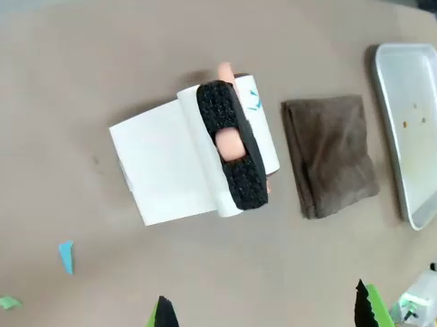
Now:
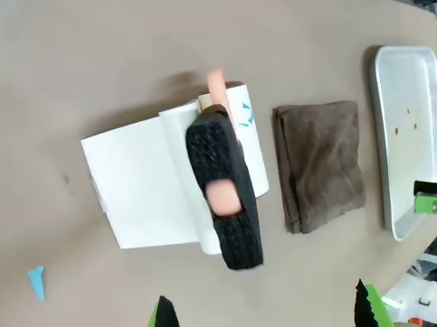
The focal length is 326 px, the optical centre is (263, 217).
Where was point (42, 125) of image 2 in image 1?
[75, 114]
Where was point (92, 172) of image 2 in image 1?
[119, 155]
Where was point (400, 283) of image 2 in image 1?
[423, 279]
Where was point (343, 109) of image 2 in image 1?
[348, 102]
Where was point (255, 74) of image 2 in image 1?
[264, 72]
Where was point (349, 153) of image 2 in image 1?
[358, 142]
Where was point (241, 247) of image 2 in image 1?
[247, 186]
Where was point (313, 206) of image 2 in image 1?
[326, 191]
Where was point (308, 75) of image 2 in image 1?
[312, 72]
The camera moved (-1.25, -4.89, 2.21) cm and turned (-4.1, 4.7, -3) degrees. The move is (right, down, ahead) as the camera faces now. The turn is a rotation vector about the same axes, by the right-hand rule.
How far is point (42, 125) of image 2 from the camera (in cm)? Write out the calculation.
In image 1: (75, 114)
Lens distortion: too large to triangulate
Depth by eye ≈ 21.3 cm
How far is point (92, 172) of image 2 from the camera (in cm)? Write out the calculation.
In image 1: (119, 155)
Lens distortion: too large to triangulate
Depth by eye ≈ 24.7 cm
